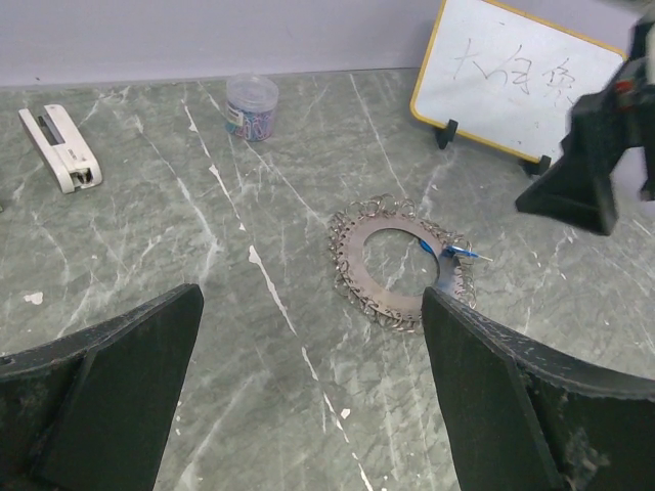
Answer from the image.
> Do you know how far the fingertips are from the white stapler?
[A] 0.212m
[B] 0.366m
B
